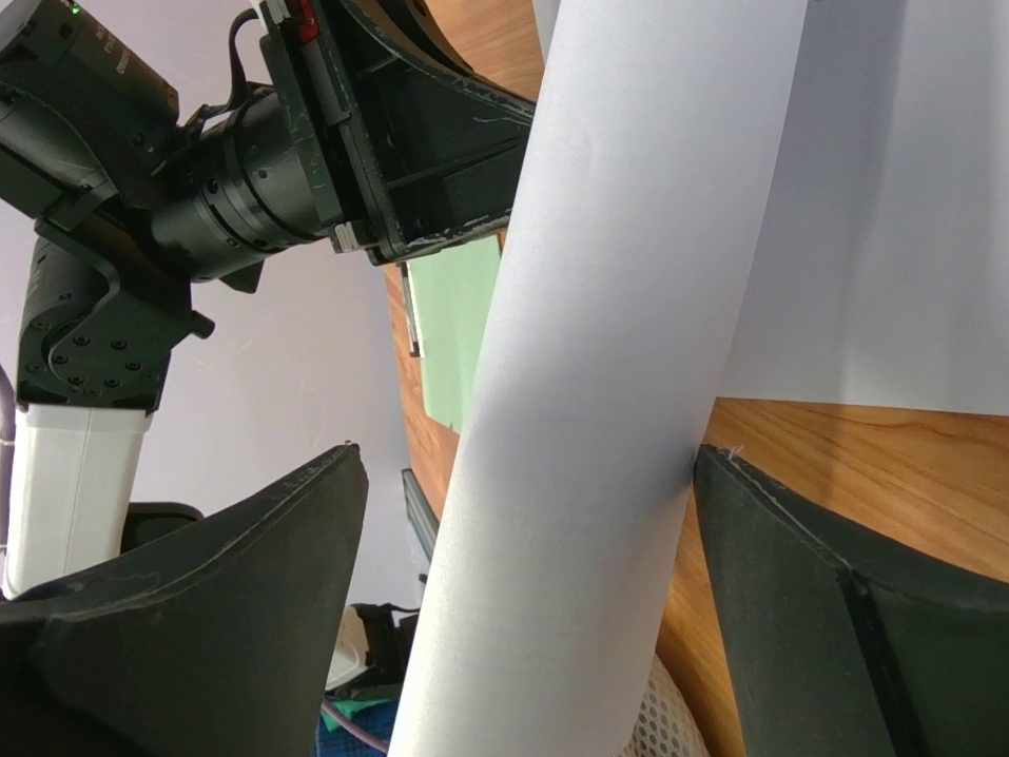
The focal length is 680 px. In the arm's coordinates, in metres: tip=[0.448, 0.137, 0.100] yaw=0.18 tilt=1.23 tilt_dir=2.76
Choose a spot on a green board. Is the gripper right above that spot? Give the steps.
Green board: at (451, 277)
Spot straight below the gripper: (526, 455)
Gap right in the picture ≈ -0.384 m
Gap up in the picture ≈ -0.044 m, after correcting for the viewing angle (in raw pixels, the point is above the landing spot)
Picture right, in the arm's axes = (cos(yaw), sin(yaw)) = (cos(0.18), sin(0.18)) = (0.984, 0.179)
Picture up, in the arm's axes = (-sin(yaw), cos(yaw)) = (-0.179, 0.984)
Move = gap right · picture right + gap up · picture up = -0.384 · (0.984, 0.179) + (-0.044) · (-0.179, 0.984) = (-0.370, -0.112) m
Target = tip + move = (0.448, 0.137) + (-0.370, -0.112) = (0.078, 0.025) m
Distance to move = √((-0.370)² + (-0.112)²) = 0.387 m
Lined up (within 0.02 m)? 0.387 ≥ 0.02, so no
